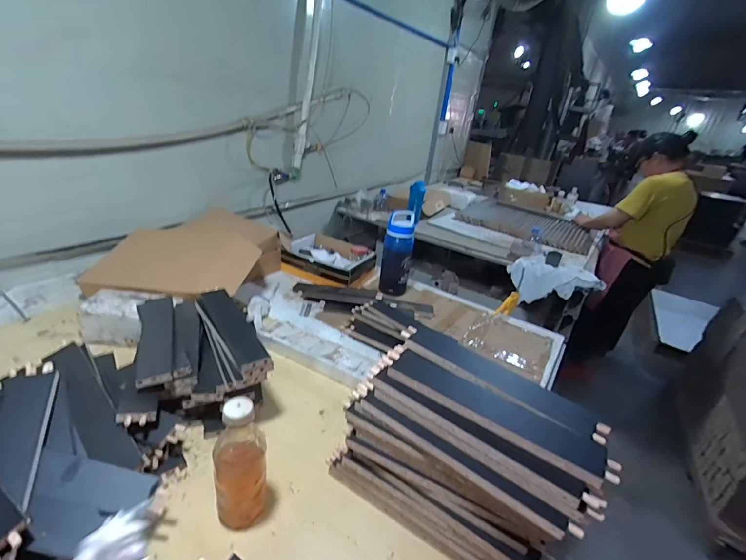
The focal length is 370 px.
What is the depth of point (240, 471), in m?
0.50
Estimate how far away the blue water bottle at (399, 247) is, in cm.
128.3
